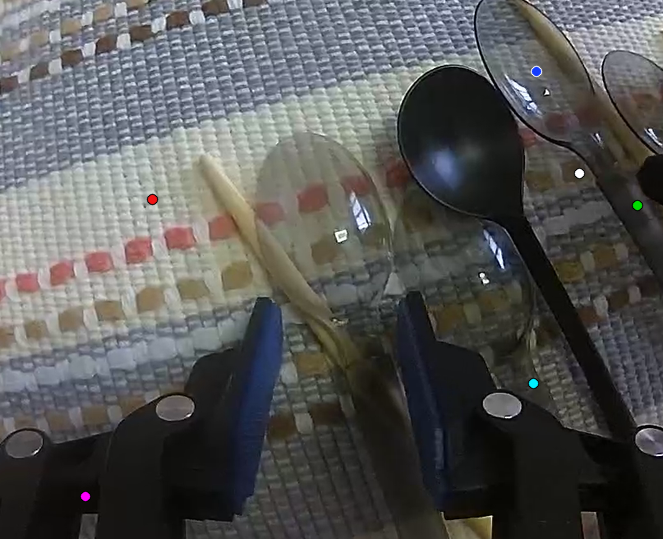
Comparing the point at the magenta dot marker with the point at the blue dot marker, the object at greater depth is the point at the blue dot marker.
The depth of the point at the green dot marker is 13.8 cm.
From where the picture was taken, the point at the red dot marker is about 13.8 cm away.
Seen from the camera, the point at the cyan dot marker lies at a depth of 13.4 cm.
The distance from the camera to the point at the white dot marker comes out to 14.0 cm.
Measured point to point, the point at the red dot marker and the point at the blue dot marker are 12.4 cm apart.
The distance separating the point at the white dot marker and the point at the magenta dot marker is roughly 15.1 cm.
